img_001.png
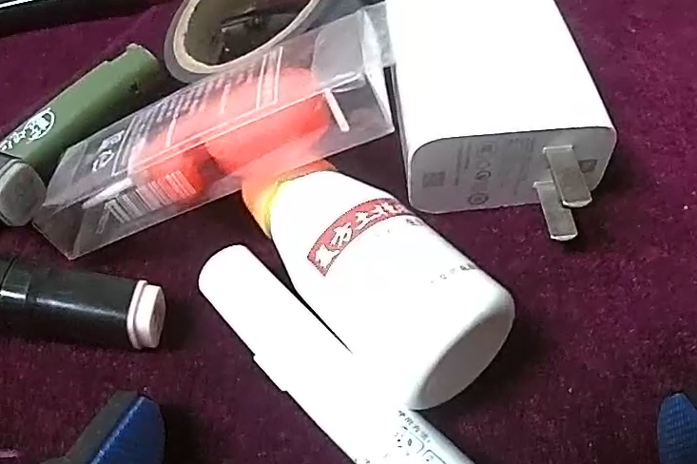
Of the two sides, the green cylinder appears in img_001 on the left.
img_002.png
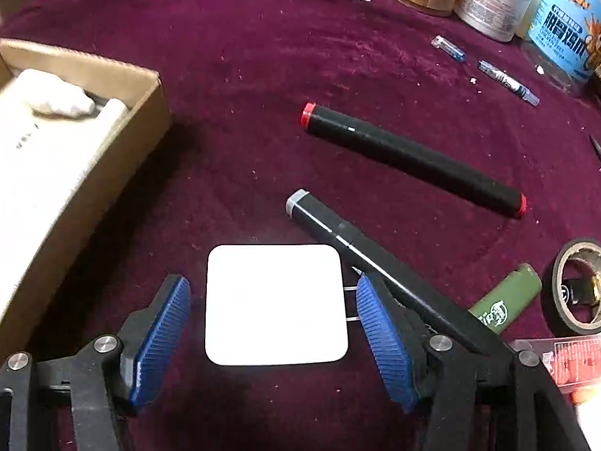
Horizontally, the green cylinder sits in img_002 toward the right.
